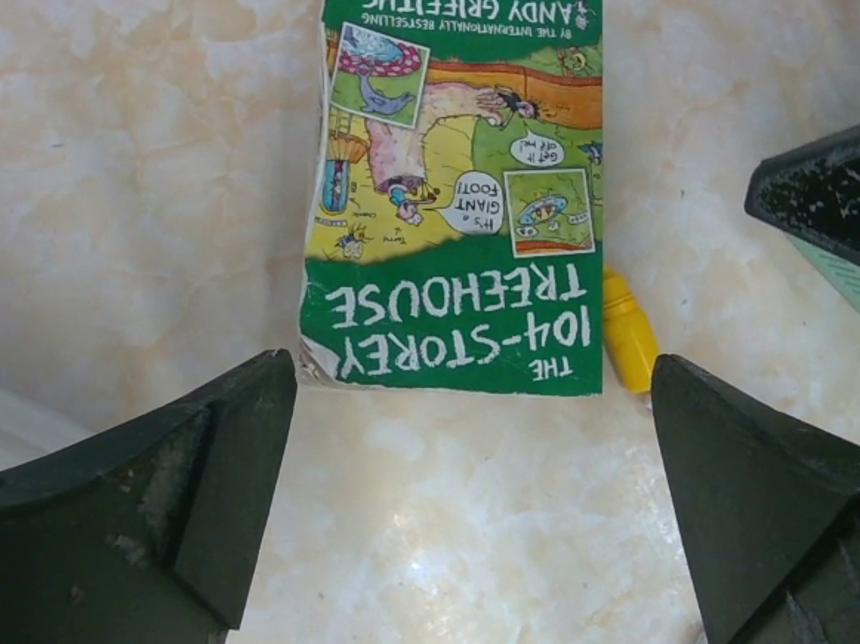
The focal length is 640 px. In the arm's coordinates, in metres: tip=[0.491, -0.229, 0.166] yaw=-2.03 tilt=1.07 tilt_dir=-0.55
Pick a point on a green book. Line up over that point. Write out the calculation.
Green book: at (450, 304)
Where the gripper would land: (424, 387)
Error right in the image ~ 0.011 m
Error up in the image ~ 0.034 m
Image right, in the arm's axes = (cos(yaw), sin(yaw)) = (cos(-2.03), sin(-2.03)) = (-0.443, -0.896)
Image up, in the arm's axes = (-sin(yaw), cos(yaw)) = (0.896, -0.443)
Move = error right * image right + error up * image up = 0.011 * (-0.443, -0.896) + 0.034 * (0.896, -0.443) = (0.026, -0.025) m
New position = tip + move = (0.491, -0.229) + (0.026, -0.025) = (0.517, -0.254) m
Distance to move = sqrt(0.026**2 + (-0.025)**2) = 0.036 m
Already lined up (within 0.02 m)? 0.036 >= 0.02, so no
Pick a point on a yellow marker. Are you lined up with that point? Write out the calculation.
Yellow marker: at (629, 332)
Where the gripper would land: (424, 387)
Error right in the image ~ 0.095 m
Error up in the image ~ 0.027 m
Image right, in the arm's axes = (cos(yaw), sin(yaw)) = (cos(-2.03), sin(-2.03)) = (-0.443, -0.896)
Image up, in the arm's axes = (-sin(yaw), cos(yaw)) = (0.896, -0.443)
Move = error right * image right + error up * image up = 0.095 * (-0.443, -0.896) + 0.027 * (0.896, -0.443) = (-0.018, -0.097) m
New position = tip + move = (0.491, -0.229) + (-0.018, -0.097) = (0.473, -0.326) m
Distance to move = sqrt((-0.018)**2 + (-0.097)**2) = 0.099 m
Lined up (within 0.02 m)? 0.099 >= 0.02, so no
